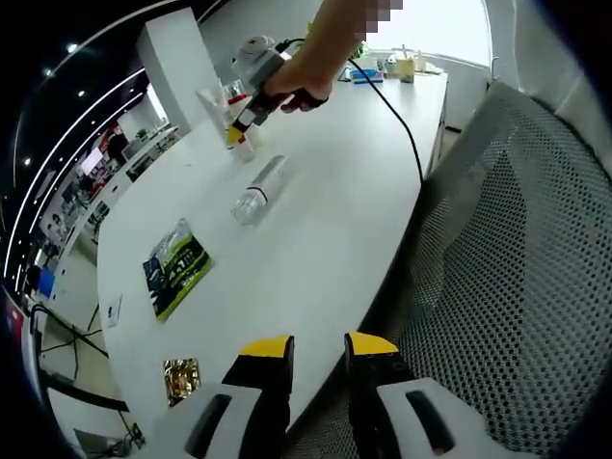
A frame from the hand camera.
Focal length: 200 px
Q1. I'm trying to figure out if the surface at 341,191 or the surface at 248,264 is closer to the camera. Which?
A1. The surface at 248,264, by the look of it.

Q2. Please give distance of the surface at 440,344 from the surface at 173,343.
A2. About 25.5 cm, straight-line.

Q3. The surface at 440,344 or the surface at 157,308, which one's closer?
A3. the surface at 440,344

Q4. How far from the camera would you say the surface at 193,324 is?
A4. Close to 17.6 cm.

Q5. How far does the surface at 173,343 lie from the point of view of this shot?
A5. I'd estimate 16.4 cm.

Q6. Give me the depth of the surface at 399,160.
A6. 26.4 cm or so.

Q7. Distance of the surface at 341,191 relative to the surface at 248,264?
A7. Around 14.1 cm, point to point.

